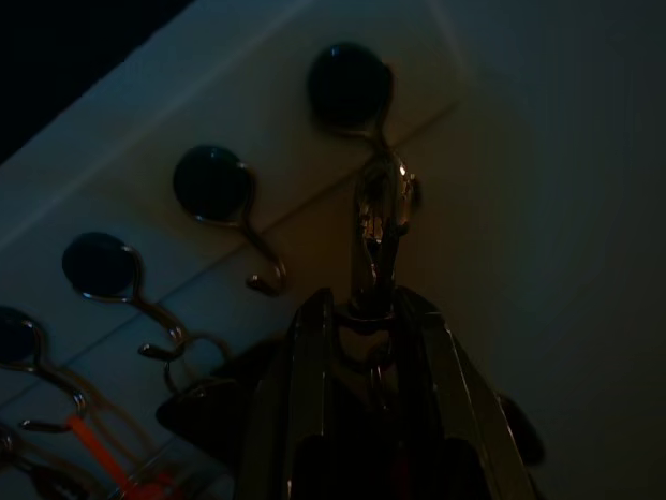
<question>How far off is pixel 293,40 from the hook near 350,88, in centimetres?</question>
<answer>Looks like 1.8 centimetres.</answer>
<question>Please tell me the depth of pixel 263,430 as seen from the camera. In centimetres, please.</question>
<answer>Depth: 7.0 centimetres.</answer>
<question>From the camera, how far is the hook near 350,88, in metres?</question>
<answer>Estimated at 0.106 metres.</answer>
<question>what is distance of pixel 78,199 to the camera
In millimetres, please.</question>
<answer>I'd estimate 115 millimetres.</answer>
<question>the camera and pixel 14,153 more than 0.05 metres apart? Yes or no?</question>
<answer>yes</answer>
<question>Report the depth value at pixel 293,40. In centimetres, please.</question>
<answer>I'd estimate 10.2 centimetres.</answer>
